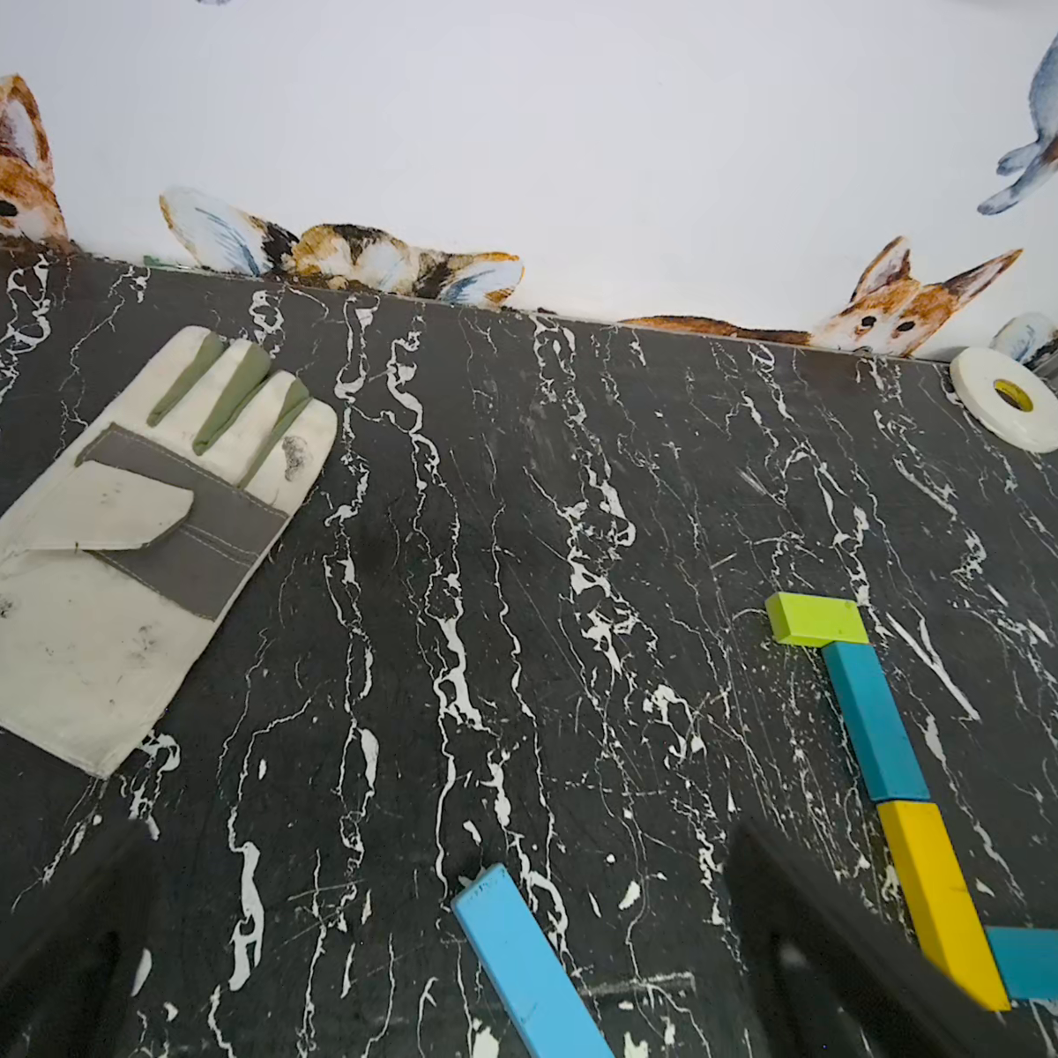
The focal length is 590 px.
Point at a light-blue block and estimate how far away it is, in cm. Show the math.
Location: (529, 979)
Opposite edges: (497, 992), (557, 958)
Apparent size = √((557 - 497)² + (992 - 958)²) = 69 px
Actual size ≈ 3.0 cm
Distance = focal length · actual size / apparent size = 590 · 3.0 / 69 = 25.7 cm
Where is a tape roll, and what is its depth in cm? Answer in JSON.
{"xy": [1005, 394], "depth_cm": 60.1}
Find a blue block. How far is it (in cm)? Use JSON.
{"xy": [894, 777], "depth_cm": 35.0}
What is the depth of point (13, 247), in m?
0.430
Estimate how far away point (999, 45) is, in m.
0.403
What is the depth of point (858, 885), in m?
0.329
